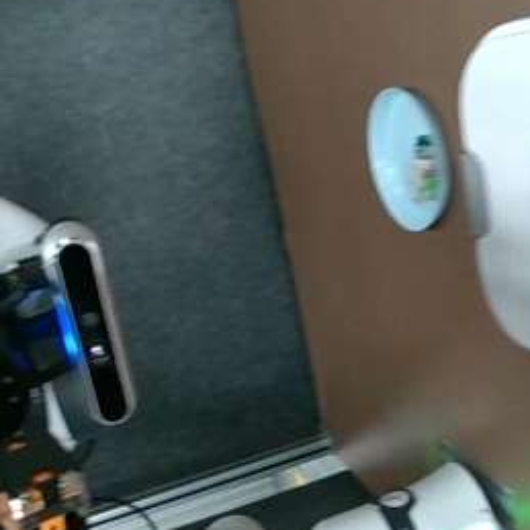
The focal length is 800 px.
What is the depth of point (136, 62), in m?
1.569
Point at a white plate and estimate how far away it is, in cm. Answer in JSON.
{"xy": [414, 183], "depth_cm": 99.7}
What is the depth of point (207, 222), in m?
1.679
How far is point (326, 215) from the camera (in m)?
1.414
